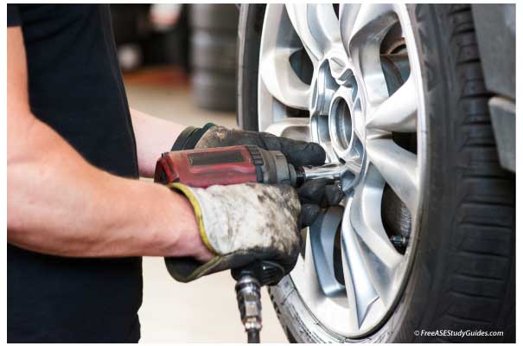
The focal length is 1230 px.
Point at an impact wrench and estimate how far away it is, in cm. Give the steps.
Position in the image: (243, 173)
Edge pixels: (227, 147), (258, 341)
Size in pixels = √((258 - 227)² + (341 - 147)²) = 196 px
Physical size ≈ 23.2 cm
Distance from the camera = focal length · physical size / size in pixels = 1230 · 23.2 / 196 = 145.6 cm
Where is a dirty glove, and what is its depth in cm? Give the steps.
Position in the image: (251, 138)
Edge pixels: (181, 133), (324, 154)
Size in pixels = √((324 - 181)² + (154 - 133)²) = 145 px
Physical size ≈ 19.1 cm
Distance from the camera = focal length · physical size / size in pixels = 1230 · 19.1 / 145 = 162.0 cm
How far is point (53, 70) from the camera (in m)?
1.341
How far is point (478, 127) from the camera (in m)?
1.280
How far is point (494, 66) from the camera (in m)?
1.235
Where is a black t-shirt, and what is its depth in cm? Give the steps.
Position in the image: (105, 144)
Edge pixels: (74, 4), (77, 339)
Size in pixels = √((77 - 74)² + (339 - 4)²) = 335 px
Physical size ≈ 37.6 cm
Distance from the camera = focal length · physical size / size in pixels = 1230 · 37.6 / 335 = 138.1 cm
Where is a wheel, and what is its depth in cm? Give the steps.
Position in the image: (392, 168)
Edge pixels: (335, 7), (439, 339)
Size in pixels = √((439 - 335)² + (339 - 7)²) = 348 px
Physical size ≈ 41.8 cm
Distance from the camera = focal length · physical size / size in pixels = 1230 · 41.8 / 348 = 147.7 cm
